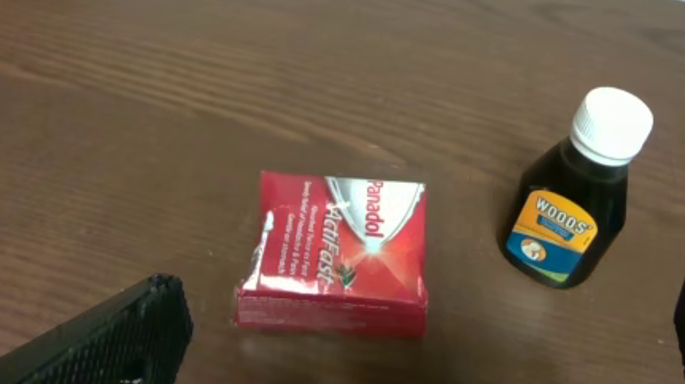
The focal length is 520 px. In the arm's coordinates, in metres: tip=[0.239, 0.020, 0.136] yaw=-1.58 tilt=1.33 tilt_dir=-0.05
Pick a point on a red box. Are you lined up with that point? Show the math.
Red box: at (337, 264)
Where the gripper would land, going straight down: below the image
Error right in the image: about -0.017 m
Error up in the image: about 0.085 m
Image right, in the arm's axes = (cos(yaw), sin(yaw)) = (cos(-1.58), sin(-1.58)) = (-0.009, -1.000)
Image up, in the arm's axes = (-sin(yaw), cos(yaw)) = (1.000, -0.009)
Move = error right * image right + error up * image up = -0.017 * (-0.009, -1.000) + 0.085 * (1.000, -0.009) = (0.085, 0.016) m
New position = tip + move = (0.239, 0.020) + (0.085, 0.016) = (0.324, 0.036) m
Length of the move = sqrt(0.085^2 + 0.016^2) = 0.086 m
Lined up (within 0.02 m)? 0.086 >= 0.02, so no
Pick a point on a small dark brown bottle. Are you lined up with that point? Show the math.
Small dark brown bottle: at (566, 221)
Where the gripper would land, going straight down: below the image
Error right in the image: about 0.087 m
Error up in the image: about 0.105 m
Image right, in the arm's axes = (cos(yaw), sin(yaw)) = (cos(-1.58), sin(-1.58)) = (-0.009, -1.000)
Image up, in the arm's axes = (-sin(yaw), cos(yaw)) = (1.000, -0.009)
Move = error right * image right + error up * image up = 0.087 * (-0.009, -1.000) + 0.105 * (1.000, -0.009) = (0.104, -0.088) m
New position = tip + move = (0.239, 0.020) + (0.104, -0.088) = (0.343, -0.068) m
Length of the move = sqrt(0.104^2 + (-0.088)^2) = 0.136 m
Lined up (within 0.02 m)? 0.136 >= 0.02, so no
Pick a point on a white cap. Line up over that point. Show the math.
White cap: at (612, 124)
Where the gripper would land, going straight down: below the image
Error right in the image: about 0.088 m
Error up in the image: about 0.111 m
Image right, in the arm's axes = (cos(yaw), sin(yaw)) = (cos(-1.58), sin(-1.58)) = (-0.009, -1.000)
Image up, in the arm's axes = (-sin(yaw), cos(yaw)) = (1.000, -0.009)
Move = error right * image right + error up * image up = 0.088 * (-0.009, -1.000) + 0.111 * (1.000, -0.009) = (0.110, -0.089) m
New position = tip + move = (0.239, 0.020) + (0.110, -0.089) = (0.349, -0.069) m
Length of the move = sqrt(0.110^2 + (-0.089)^2) = 0.141 m
Lined up to begin with (within 0.02 m)? 0.141 >= 0.02, so no
